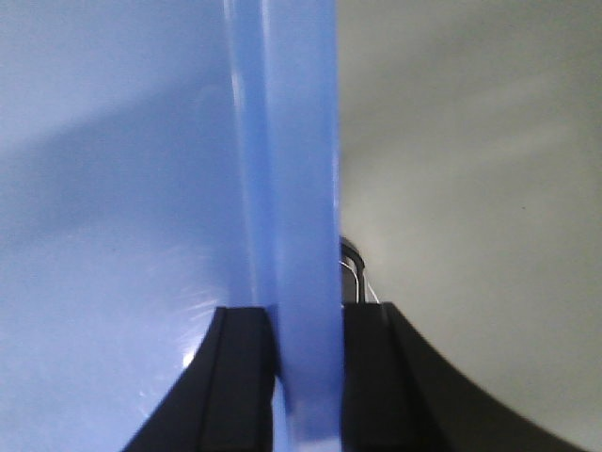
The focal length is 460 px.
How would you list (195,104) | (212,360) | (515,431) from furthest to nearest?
(195,104) → (212,360) → (515,431)

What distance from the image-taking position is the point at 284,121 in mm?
97

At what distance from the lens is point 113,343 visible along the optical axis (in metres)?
0.173

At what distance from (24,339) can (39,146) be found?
0.073 metres

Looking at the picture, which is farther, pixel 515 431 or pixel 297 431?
pixel 297 431

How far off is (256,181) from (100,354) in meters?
0.088

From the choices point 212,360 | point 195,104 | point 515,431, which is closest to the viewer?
point 515,431

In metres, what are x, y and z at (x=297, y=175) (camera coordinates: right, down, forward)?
(0.000, -0.007, 0.099)

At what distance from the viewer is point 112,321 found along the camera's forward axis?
0.171 meters

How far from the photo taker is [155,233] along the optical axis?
166 mm

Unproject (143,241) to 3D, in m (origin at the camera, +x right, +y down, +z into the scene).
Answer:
(-0.055, 0.011, 0.166)

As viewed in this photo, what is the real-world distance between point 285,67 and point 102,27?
100 millimetres

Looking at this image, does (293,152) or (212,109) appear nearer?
(293,152)

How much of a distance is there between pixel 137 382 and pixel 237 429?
121 millimetres

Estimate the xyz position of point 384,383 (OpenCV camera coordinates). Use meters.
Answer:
(0.015, 0.031, 0.084)

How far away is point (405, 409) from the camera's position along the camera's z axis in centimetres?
7.8

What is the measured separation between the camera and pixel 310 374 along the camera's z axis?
97mm

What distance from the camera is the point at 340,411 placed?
93 millimetres

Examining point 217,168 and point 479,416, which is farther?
point 217,168

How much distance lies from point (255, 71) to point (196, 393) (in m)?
0.099

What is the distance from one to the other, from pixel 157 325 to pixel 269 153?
9.9cm

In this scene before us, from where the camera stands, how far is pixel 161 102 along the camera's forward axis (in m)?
0.161

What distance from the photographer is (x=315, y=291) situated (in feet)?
0.323
